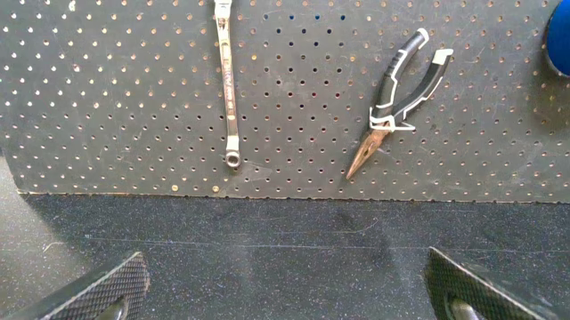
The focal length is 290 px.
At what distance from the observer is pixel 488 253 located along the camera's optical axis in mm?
295

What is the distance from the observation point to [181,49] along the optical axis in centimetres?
30.7

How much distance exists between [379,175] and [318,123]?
10.2 centimetres

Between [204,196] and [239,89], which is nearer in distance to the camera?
[239,89]

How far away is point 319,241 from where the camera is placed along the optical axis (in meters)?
0.308

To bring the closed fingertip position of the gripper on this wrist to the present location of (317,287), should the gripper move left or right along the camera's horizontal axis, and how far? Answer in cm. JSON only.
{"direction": "right", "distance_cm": 3.5}

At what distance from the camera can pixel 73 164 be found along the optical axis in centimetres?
36.4

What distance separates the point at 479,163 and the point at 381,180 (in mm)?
115

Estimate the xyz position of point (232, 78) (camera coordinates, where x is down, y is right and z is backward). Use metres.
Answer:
(-0.087, -0.048, -0.306)

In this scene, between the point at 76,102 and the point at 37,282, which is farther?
the point at 76,102

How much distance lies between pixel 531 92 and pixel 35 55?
543mm

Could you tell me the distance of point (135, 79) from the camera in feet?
1.053

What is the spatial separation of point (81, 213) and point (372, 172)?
357 millimetres

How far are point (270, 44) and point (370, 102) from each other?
127mm

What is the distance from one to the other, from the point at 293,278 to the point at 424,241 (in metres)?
0.150

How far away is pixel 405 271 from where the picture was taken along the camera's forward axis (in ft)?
0.900

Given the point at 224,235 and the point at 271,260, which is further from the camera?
the point at 224,235

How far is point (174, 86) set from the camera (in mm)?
322

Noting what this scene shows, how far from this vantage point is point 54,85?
327 mm

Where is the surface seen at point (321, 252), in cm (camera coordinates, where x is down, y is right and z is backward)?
(9.4, 4.4, -29.6)

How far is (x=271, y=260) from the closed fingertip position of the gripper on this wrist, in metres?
0.201

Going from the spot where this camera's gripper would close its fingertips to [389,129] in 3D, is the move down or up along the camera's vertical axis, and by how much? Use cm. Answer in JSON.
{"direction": "up", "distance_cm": 6.9}

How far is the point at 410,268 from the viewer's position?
0.277m

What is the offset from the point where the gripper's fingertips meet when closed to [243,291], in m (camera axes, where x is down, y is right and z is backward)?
(0.080, -0.031, -0.160)

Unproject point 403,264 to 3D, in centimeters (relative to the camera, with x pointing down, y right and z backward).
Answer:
(10.2, 12.3, -28.2)
